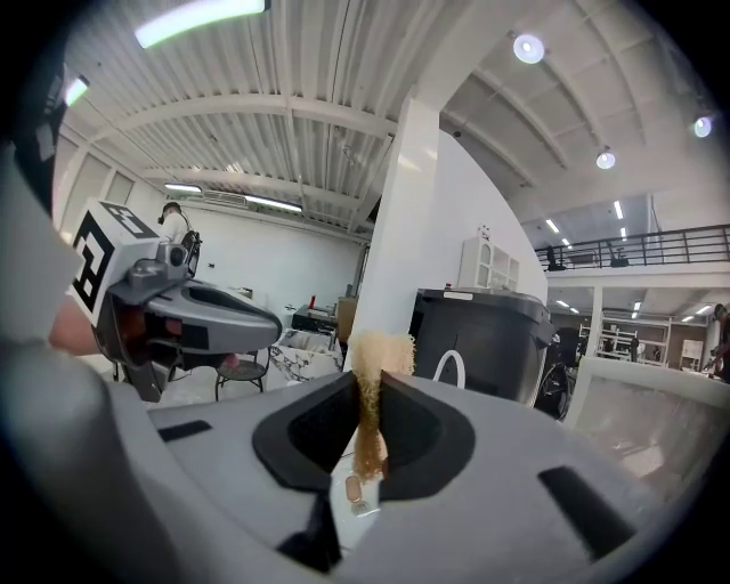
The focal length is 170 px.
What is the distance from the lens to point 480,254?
188.2 cm

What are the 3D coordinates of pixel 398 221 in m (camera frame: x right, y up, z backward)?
(0.154, 0.319, -0.817)

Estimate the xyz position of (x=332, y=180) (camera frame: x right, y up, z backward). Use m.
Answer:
(-0.619, 1.839, -2.697)

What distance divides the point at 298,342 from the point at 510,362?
1270 millimetres

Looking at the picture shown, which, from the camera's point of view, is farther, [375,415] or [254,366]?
[254,366]

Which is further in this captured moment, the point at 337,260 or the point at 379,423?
the point at 337,260

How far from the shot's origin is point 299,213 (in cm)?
420.4

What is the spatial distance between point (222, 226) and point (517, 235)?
6.925 m

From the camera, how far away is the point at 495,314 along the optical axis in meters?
0.531

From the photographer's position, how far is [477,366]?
53.1 cm

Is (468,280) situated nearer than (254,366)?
No

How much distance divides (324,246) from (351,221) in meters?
1.259

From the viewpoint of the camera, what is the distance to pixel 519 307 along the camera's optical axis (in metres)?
0.447

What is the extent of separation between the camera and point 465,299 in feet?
1.919

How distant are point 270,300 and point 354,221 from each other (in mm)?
2948

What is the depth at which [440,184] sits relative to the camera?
1997mm

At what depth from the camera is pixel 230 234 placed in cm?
390.3
